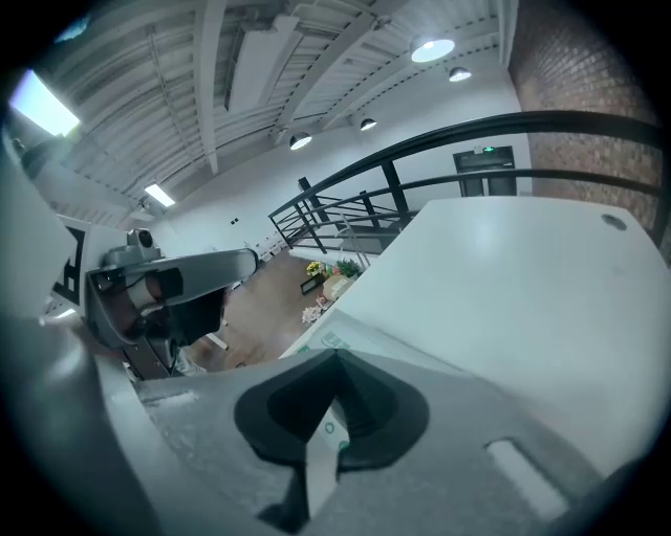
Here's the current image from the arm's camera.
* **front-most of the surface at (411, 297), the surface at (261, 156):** surface at (411, 297)
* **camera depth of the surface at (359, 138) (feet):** 17.0
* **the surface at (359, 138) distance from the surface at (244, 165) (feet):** 14.6
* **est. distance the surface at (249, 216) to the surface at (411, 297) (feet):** 14.9
